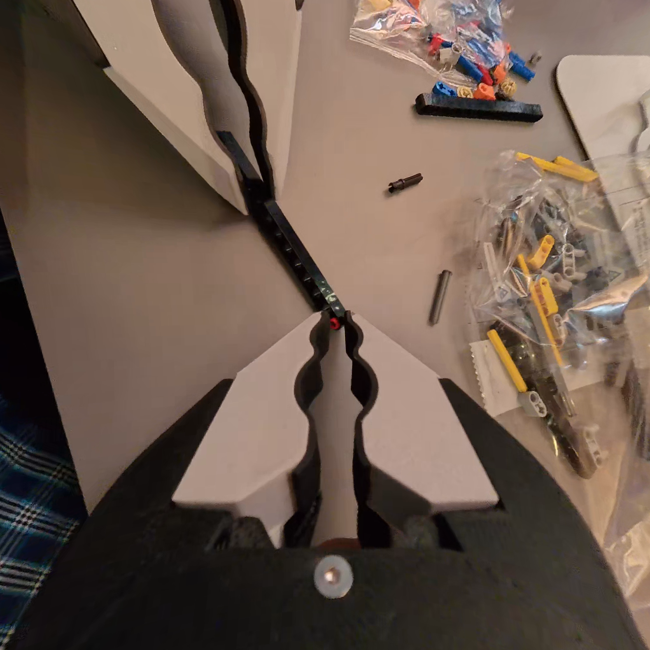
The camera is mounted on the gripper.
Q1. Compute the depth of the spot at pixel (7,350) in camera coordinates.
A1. About 15.9 centimeters

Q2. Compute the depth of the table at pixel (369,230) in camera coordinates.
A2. About 18.0 centimeters

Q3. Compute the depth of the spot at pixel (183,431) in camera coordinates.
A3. About 7.7 centimeters

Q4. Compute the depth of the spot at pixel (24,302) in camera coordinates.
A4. About 17.3 centimeters

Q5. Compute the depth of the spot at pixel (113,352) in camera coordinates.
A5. About 13.1 centimeters

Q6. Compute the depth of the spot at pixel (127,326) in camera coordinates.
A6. About 13.5 centimeters

